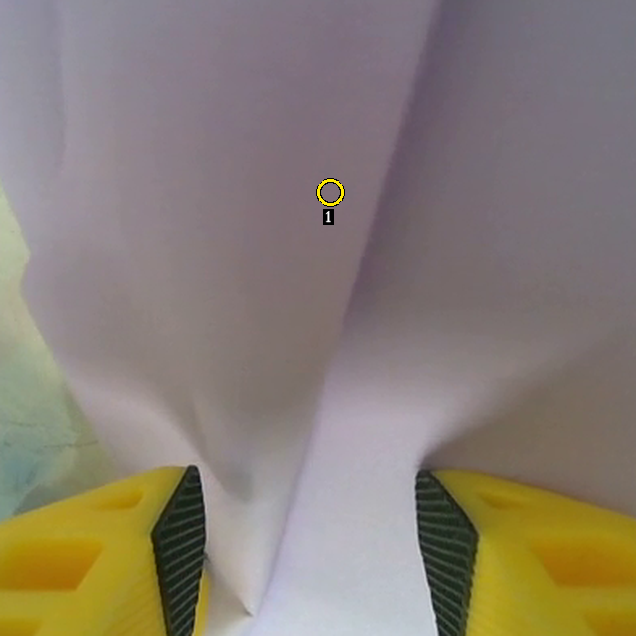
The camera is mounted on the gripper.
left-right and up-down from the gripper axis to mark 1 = 0.2 cm to the right and 4.7 cm up
